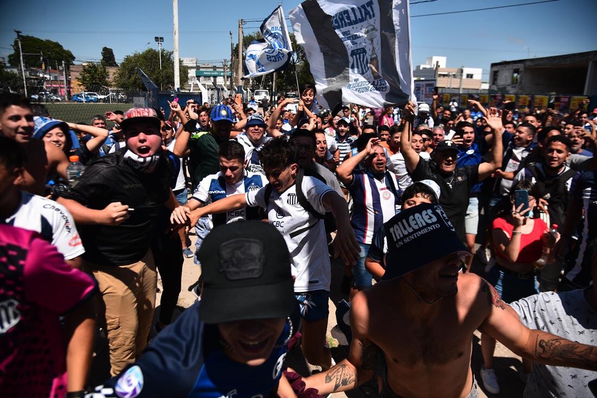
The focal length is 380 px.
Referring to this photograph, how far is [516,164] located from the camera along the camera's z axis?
6.28 m

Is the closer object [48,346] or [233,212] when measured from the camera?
[48,346]

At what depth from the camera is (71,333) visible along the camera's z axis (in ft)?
5.14

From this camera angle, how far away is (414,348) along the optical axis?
2.04 metres

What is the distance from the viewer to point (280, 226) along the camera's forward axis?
307 cm

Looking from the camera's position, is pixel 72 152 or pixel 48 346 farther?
pixel 72 152

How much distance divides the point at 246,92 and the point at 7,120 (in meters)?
38.5

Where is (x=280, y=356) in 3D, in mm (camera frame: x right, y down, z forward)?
(-69, 600, 1444)

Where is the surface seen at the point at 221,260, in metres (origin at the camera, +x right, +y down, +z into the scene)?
(-0.22, 0.17, 1.06)

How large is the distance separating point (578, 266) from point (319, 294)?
2.33 meters

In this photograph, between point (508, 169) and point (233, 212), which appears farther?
point (508, 169)

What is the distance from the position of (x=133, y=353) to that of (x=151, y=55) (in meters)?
77.1

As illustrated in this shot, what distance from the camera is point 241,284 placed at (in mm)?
1050

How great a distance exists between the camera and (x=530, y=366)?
3.46 metres

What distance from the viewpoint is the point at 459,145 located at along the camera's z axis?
613 centimetres

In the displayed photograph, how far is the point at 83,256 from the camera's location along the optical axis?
2.75 m

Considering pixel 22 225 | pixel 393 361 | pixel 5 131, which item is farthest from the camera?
pixel 5 131

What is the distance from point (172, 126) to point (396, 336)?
27.6 feet

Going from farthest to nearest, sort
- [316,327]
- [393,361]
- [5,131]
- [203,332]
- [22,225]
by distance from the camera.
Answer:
[316,327] > [5,131] > [393,361] > [22,225] > [203,332]

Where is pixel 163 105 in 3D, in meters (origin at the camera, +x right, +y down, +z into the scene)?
(-8.13, -5.63, 22.84)

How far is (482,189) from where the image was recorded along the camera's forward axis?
6164mm

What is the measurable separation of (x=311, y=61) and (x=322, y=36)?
370 millimetres

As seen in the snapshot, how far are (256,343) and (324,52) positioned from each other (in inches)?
198
